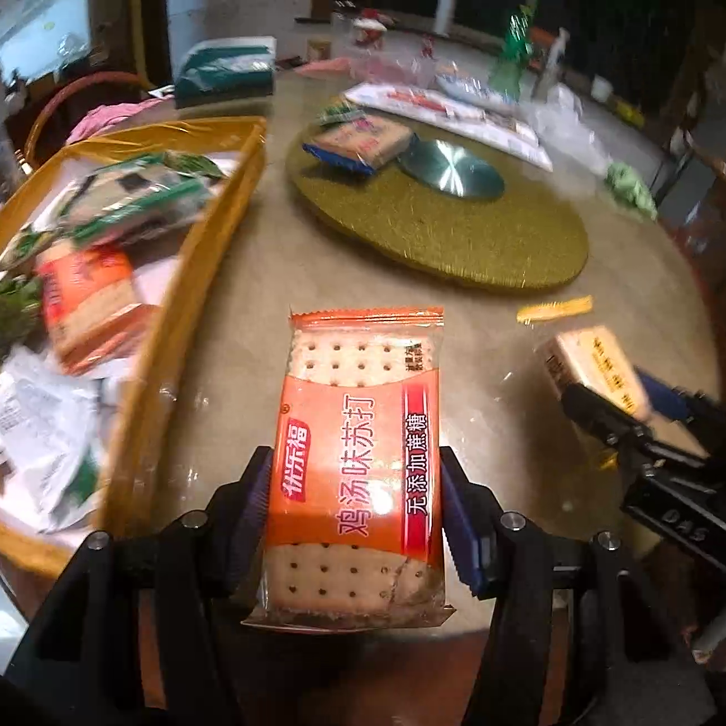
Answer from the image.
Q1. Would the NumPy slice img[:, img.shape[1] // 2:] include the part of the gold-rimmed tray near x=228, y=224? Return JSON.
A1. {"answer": "no"}

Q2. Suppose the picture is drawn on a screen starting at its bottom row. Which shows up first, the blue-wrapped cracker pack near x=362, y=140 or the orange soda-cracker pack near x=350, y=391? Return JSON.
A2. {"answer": "the orange soda-cracker pack"}

